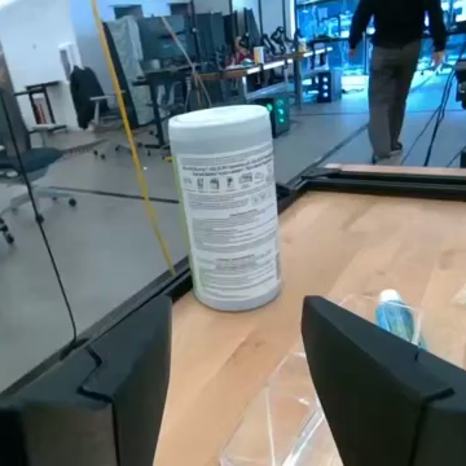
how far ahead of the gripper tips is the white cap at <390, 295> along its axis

That'd be 28.8 cm.

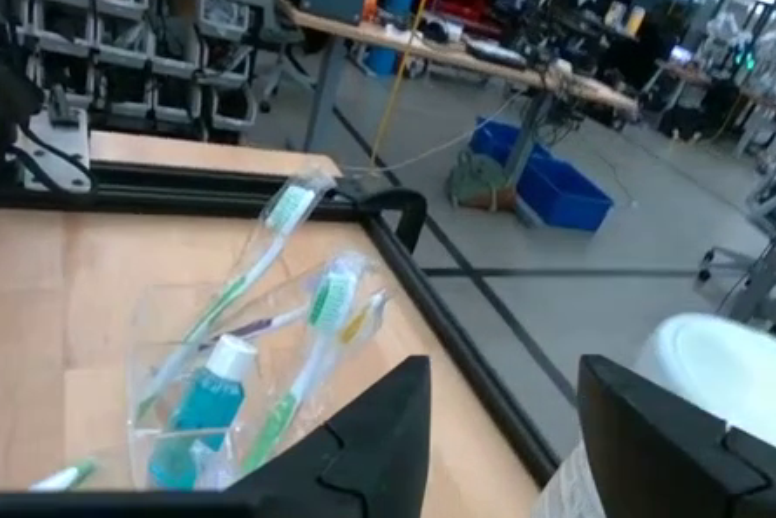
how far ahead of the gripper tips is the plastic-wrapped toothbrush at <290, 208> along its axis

That'd be 22.4 cm.

